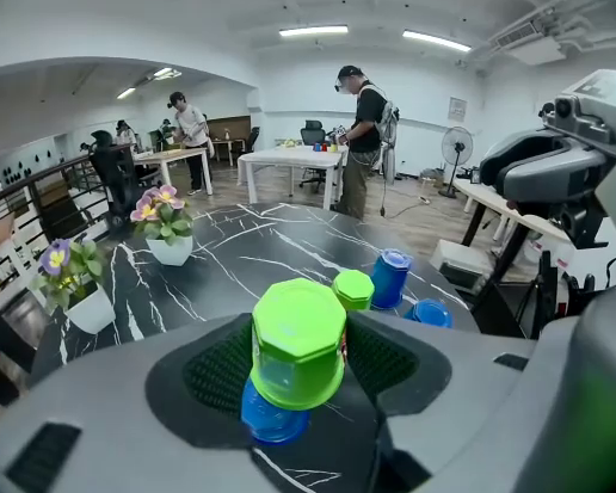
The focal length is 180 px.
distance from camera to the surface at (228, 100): 11.4 feet
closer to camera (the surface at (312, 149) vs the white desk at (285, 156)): The white desk at (285, 156)
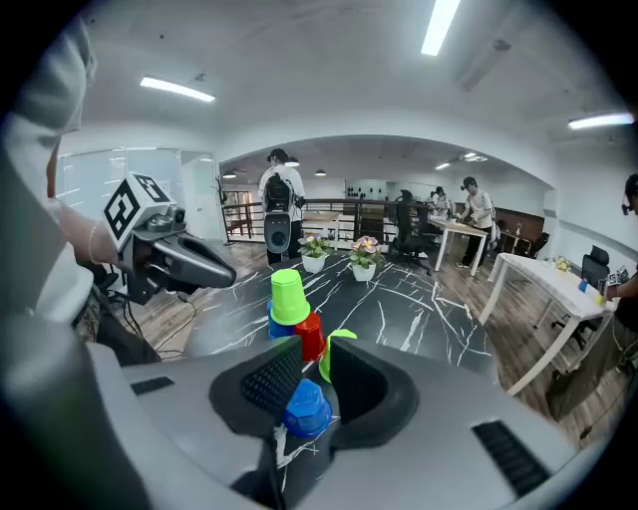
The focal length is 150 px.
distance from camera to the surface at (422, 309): 1.2 feet
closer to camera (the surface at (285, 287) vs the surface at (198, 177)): The surface at (285, 287)
